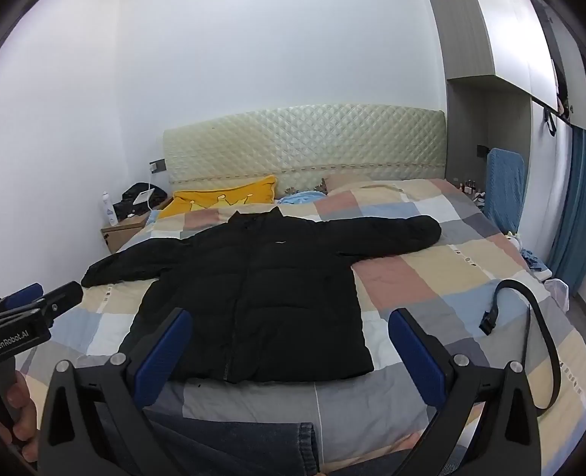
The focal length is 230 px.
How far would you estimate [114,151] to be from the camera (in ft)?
4.08

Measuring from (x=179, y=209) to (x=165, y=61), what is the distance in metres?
1.05

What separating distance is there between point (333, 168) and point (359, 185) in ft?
0.83

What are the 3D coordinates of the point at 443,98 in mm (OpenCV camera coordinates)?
(948, -882, 1036)

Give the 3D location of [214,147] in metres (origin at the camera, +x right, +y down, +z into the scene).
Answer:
(-0.455, -0.530, 1.228)

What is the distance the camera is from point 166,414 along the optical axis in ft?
0.90

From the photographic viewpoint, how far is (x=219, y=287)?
0.56m

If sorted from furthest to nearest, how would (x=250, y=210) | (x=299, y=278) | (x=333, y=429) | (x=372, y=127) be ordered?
(x=372, y=127), (x=250, y=210), (x=299, y=278), (x=333, y=429)

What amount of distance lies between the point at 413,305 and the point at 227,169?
3.859ft

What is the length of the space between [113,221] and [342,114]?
4.979 ft

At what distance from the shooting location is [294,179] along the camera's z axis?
1.29m

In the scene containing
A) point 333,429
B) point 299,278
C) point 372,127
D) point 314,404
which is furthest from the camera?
point 372,127

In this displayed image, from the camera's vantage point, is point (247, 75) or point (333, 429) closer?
point (333, 429)

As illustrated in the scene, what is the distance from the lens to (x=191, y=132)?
1.19 meters

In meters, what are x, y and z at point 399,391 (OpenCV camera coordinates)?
(0.189, 0.269, 0.312)

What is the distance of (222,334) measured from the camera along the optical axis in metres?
0.42

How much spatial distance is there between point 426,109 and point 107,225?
214.2 centimetres

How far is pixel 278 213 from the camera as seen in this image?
904 mm

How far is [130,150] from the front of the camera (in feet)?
4.38

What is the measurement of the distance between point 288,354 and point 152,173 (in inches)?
63.37

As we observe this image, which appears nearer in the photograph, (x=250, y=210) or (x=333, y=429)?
(x=333, y=429)

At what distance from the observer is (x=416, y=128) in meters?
1.10

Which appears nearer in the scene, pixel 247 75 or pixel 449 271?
pixel 449 271
